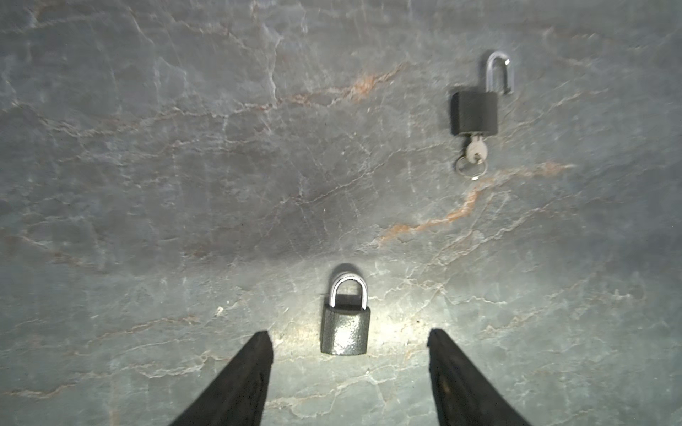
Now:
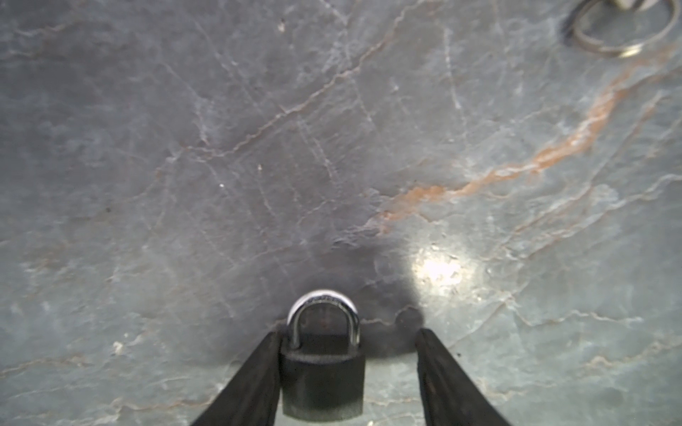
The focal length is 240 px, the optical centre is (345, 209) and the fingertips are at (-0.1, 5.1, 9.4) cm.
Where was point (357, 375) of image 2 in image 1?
[366, 323]
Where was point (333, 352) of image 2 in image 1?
[354, 309]
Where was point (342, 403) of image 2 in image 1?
[357, 341]
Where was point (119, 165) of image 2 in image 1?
[255, 202]
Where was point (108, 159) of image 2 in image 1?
[250, 199]
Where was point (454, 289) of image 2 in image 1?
[414, 280]
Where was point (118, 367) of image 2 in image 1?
[215, 325]
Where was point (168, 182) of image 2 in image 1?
[278, 213]
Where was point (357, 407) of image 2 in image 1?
[364, 346]
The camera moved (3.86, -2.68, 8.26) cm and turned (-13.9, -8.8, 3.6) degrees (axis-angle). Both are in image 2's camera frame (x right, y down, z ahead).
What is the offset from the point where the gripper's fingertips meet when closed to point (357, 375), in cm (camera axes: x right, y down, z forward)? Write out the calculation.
Same point in image 1: (366, 323)
Lens distortion: small
Without the rotation = (366, 323) rotated by (13.9, 8.8, -3.6) degrees = (406, 257)
Shift in y = 257 - 375 = -118 px
Pixels from centre = 257 - 209 = 48 px
Depth = (focal length × move down - pixels from centre × move ahead) / shift = (240 × (-2.68) - 48 × 8.26) / (-118) = (-643.2 - 396.48) / (-118) = -1039.68 / (-118) = 8.8 cm
Right of the camera ≈ 0.4 cm
Down from the camera ≈ 5.7 cm
Offset = (right, down, depth) - fingertips = (0.4, 5.7, 8.8) - (-0.1, 5.1, 9.4) = (0.5, 0.6, -0.6) cm
Would the fingertips close on that exact spot? yes
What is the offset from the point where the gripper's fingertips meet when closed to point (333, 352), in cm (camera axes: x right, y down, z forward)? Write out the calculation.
Same point in image 1: (354, 309)
Lens distortion: small
Without the rotation = (354, 309) rotated by (13.9, 8.8, -3.6) degrees = (394, 245)
Shift in y = 245 - 352 = -107 px
Pixels from centre = 245 - 209 = 36 px
Depth = (focal length × move down - pixels from centre × move ahead) / shift = (240 × (-2.68) - 36 × 8.26) / (-107) = (-643.2 - 297.36) / (-107) = -940.56 / (-107) = 8.8 cm
Right of the camera ≈ -0.4 cm
Down from the camera ≈ 4.9 cm
Offset = (right, down, depth) - fingertips = (-0.4, 4.9, 8.8) - (-0.1, 5.1, 9.4) = (-0.3, -0.2, -0.6) cm
Would the fingertips close on that exact spot? yes
